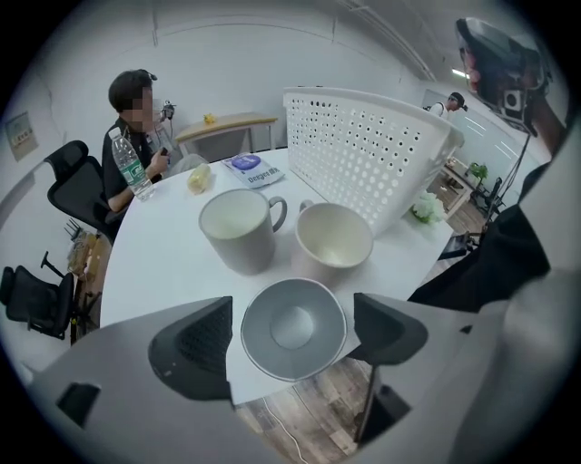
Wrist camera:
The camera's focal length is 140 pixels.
Q: Taking 450 centimeters as the threshold, is the surface at (235, 141) beyond it from the camera?
A: no
Q: The surface at (244, 125): how much farther than the surface at (172, 206) in cm? Round it. Tell me briefly.
A: by 80 centimeters
Q: Tell me the distance between the camera and the surface at (299, 193). Measure in cm. Round it. Tell me briefly.
A: 32 centimeters.
Q: From where the camera stands, is the surface at (406, 134) or the surface at (320, 139) closer? Tell me briefly.
A: The surface at (406, 134).
Q: Estimate how far from the lens the surface at (330, 217) is. Measure in cm. Round it. Answer in a sentence.
A: The surface at (330, 217) sits about 17 centimeters away.
Q: If you measured straight from the surface at (299, 193) to the surface at (330, 217) with a ruler, what would you get in cm? Round it. Answer in a sentence.
A: I get 17 centimeters.
